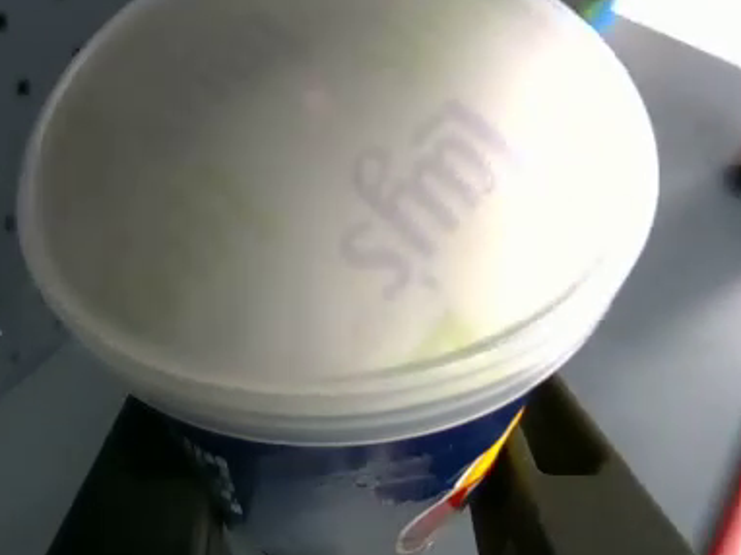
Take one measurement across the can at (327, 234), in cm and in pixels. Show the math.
Real span ~ 6.4 cm
Endpoints: (78, 56), (536, 383)
Apparent span = sqrt((536 - 78)**2 + (383 - 56)**2) = 563 px
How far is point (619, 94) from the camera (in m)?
0.07
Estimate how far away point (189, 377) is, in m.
0.06
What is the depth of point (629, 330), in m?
0.35
